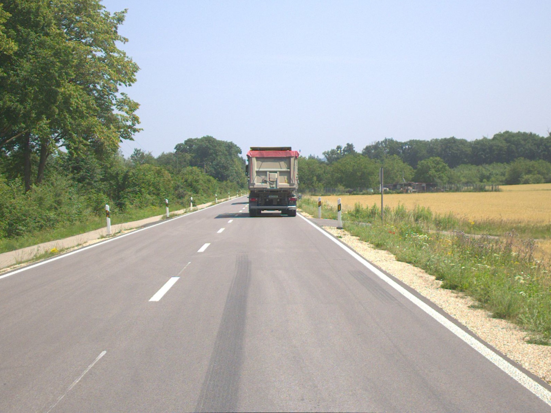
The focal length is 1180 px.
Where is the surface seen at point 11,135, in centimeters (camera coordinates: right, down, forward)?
(-1436, -383, 6406)

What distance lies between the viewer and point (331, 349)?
1118 centimetres

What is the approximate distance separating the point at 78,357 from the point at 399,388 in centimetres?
321

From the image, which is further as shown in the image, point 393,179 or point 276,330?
point 393,179

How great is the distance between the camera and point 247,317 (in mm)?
13850

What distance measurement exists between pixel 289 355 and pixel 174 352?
1.07 metres

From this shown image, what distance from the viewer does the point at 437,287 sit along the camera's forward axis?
61.8 feet

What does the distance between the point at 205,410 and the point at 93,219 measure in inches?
1932

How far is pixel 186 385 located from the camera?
9.11m

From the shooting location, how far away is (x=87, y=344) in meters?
11.6

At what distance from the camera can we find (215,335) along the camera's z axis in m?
12.1

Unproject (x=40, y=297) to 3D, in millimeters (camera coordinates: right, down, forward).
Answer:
(-3416, 1316, 17134)

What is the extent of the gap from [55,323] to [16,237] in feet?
99.4

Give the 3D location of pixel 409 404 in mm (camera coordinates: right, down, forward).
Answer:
(954, 1397, 8386)

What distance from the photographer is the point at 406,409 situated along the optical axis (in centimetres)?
811

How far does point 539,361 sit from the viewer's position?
10.7m

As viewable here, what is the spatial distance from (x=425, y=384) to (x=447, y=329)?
3.53m

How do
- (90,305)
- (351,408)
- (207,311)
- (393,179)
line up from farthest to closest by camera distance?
(393,179) > (90,305) > (207,311) > (351,408)

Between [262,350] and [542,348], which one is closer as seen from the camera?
[262,350]

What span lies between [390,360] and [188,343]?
6.89 feet

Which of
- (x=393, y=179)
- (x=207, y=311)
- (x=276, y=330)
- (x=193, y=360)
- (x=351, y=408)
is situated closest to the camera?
(x=351, y=408)

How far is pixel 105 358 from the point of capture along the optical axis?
10.5m

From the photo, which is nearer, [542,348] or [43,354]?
[43,354]
